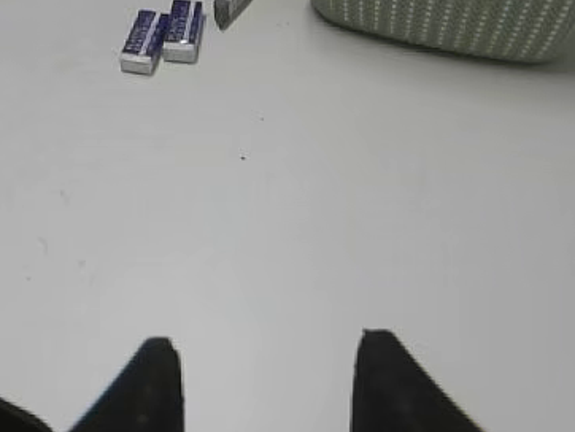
the spot at pixel (493, 129) distance to camera ... 46.9 centimeters
camera-to-spot at pixel (386, 54) distance ... 50.7 centimeters
more remote of the spot at pixel (216, 300) and the spot at pixel (89, 431) ... the spot at pixel (216, 300)
